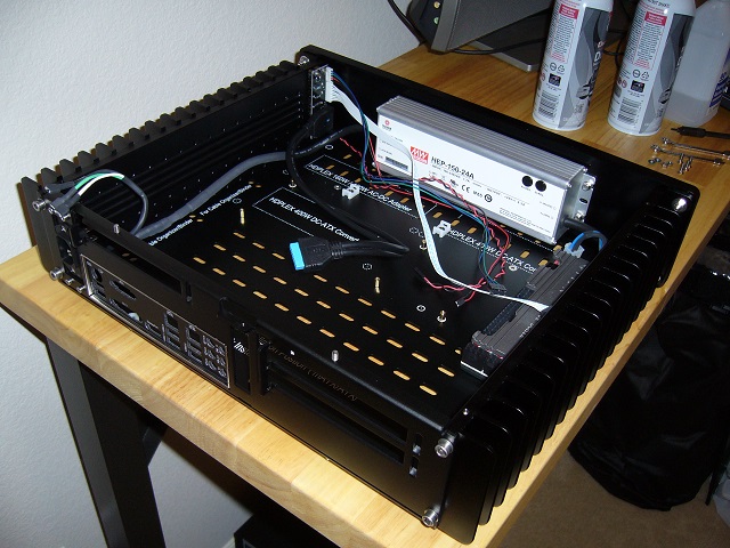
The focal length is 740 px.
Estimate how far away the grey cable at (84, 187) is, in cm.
60.9
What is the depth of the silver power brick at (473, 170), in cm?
74.5
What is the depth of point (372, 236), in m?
0.681
